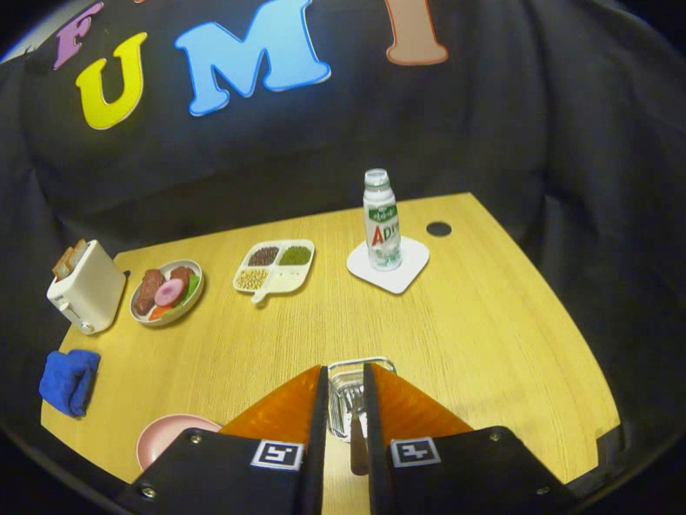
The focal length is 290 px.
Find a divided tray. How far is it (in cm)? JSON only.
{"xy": [274, 267], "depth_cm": 57.0}
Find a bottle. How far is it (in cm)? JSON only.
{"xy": [382, 221], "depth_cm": 45.9}
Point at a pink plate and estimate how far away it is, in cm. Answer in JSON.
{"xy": [160, 437], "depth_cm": 25.9}
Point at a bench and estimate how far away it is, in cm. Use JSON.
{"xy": [480, 341], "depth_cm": 37.2}
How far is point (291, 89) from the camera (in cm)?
55.7
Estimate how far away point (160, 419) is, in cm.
27.4
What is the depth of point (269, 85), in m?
0.545
